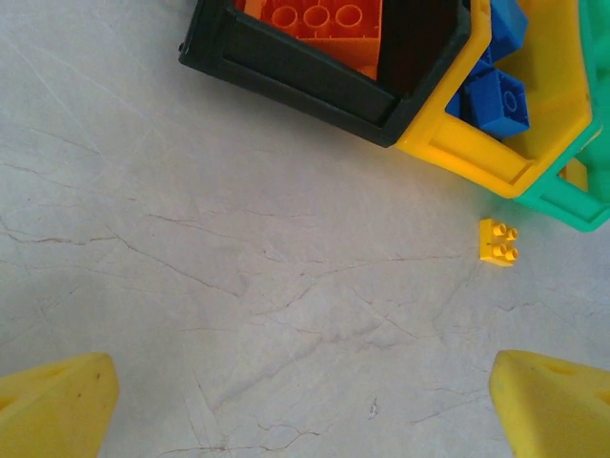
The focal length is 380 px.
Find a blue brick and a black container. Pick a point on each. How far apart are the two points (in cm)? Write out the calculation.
Blue brick: at (498, 104), depth ≈ 21.9 cm
Black container: at (227, 45), depth ≈ 15.5 cm
Difference across the image ≈ 14.8 cm
Depth difference = 21.9 - 15.5 = 6.4 cm
Total distance = √(difference across the image² + depth difference²) = √(14.8² + 6.4²) = 16.1 cm
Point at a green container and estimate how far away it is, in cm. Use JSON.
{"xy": [551, 196], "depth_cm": 27.9}
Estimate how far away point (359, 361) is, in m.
0.211
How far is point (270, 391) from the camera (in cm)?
18.0
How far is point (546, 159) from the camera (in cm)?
25.2
